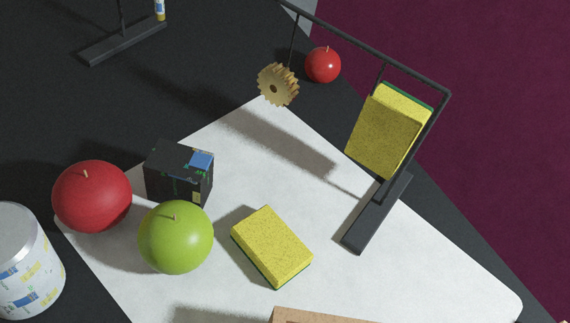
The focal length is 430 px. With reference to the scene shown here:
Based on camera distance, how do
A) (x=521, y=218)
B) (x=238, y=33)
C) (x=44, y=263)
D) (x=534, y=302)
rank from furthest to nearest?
1. (x=521, y=218)
2. (x=238, y=33)
3. (x=534, y=302)
4. (x=44, y=263)

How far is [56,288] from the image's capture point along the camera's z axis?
0.429 meters

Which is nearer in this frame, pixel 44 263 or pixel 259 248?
pixel 44 263

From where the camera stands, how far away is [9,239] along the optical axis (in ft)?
1.184

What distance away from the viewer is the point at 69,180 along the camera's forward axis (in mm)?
446

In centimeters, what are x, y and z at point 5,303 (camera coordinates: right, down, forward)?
(-25.4, 12.9, 38.6)

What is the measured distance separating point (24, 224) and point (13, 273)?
4.2cm

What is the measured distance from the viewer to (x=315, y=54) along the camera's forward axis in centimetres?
68.4

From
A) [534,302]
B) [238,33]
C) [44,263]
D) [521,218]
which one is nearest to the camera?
[44,263]

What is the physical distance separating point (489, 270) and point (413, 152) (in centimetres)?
20.2

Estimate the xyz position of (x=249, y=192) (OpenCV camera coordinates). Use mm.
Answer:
(-47, 41, 561)

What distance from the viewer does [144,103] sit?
0.630 metres

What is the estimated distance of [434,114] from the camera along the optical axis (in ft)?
1.422

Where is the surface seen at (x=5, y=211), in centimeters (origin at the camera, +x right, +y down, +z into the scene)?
(-24.7, 4.4, 37.6)

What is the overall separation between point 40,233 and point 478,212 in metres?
0.863

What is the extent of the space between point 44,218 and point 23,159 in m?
0.096

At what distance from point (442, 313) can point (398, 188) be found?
0.169 m

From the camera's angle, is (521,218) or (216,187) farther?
(521,218)

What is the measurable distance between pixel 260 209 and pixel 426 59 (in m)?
0.616

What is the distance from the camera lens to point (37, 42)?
67.4cm

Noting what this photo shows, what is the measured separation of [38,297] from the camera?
1.338ft

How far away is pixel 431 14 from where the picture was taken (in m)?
0.895

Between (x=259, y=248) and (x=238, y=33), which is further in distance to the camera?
(x=238, y=33)
